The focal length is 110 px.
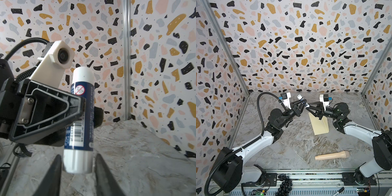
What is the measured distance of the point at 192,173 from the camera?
449 mm

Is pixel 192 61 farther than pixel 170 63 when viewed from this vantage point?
No

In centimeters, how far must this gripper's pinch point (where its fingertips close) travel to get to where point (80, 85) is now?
6.2

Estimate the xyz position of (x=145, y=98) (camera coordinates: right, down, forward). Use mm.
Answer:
(263, 0, 696)

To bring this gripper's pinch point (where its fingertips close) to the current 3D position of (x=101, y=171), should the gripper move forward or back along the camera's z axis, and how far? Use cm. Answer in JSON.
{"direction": "back", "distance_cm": 1.8}

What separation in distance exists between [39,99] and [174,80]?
565mm

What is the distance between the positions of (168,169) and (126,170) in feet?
0.489

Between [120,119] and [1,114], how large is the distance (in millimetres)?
816

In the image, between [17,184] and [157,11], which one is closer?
[17,184]

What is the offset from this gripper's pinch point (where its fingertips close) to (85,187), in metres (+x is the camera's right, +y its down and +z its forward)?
(-0.028, 0.245, 0.295)

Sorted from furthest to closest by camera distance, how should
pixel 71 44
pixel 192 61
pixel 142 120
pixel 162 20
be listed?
pixel 142 120 → pixel 71 44 → pixel 162 20 → pixel 192 61

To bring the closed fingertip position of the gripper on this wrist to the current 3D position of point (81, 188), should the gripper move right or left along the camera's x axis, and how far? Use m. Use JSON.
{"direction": "left", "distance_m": 0.042}

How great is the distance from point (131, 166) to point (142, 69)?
1.531 ft

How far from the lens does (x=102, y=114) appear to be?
111mm

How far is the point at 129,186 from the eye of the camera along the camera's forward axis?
0.399 metres

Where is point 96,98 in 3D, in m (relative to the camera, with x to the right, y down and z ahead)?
(-0.017, 0.003, 0.759)

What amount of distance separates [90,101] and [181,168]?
1.753ft

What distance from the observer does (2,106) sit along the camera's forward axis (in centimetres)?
9.9

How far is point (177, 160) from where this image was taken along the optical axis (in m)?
0.500

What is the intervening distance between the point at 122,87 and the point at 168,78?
291mm

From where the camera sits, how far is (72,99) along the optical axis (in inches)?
3.64

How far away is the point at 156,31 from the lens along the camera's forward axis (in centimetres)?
55.7

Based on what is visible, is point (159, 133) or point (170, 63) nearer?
point (170, 63)

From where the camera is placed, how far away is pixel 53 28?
1.893 ft

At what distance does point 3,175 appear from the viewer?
0.396m

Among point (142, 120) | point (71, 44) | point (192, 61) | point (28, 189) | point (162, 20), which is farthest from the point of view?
point (142, 120)

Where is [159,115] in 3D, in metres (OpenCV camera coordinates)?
(0.306, 0.086, 0.629)
